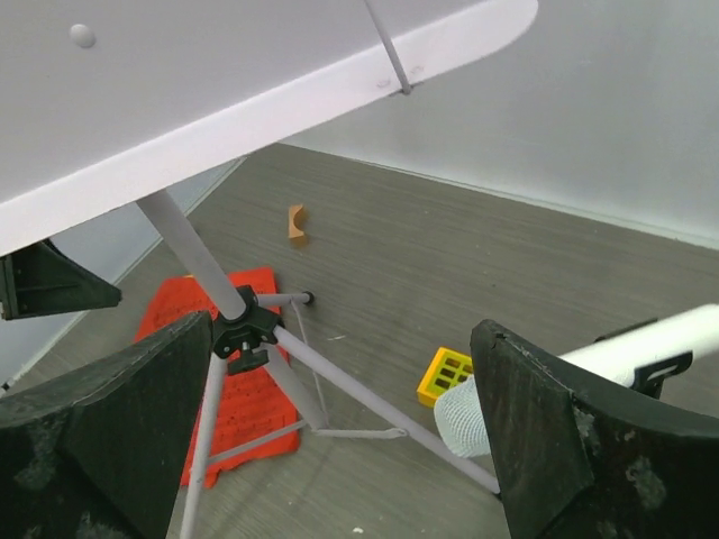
What's the straight distance from the spot at pixel (638, 373) over to the spot at pixel (446, 94)? Measure in inches. Leave out the unit.

20.2

Looking at this photo, what's the depth of the spot at pixel (392, 341)? Measure in inches. Leave out the unit.

25.3

the depth at the spot at pixel (688, 213)? Measure in inches. Leave out the unit.

25.0

Is the spot at pixel (638, 373) more than 5.5 in from where the picture was taken? Answer yes or no.

yes

From the camera, how far is the spot at pixel (338, 183)? Measure in inches. Leave out the unit.

34.4

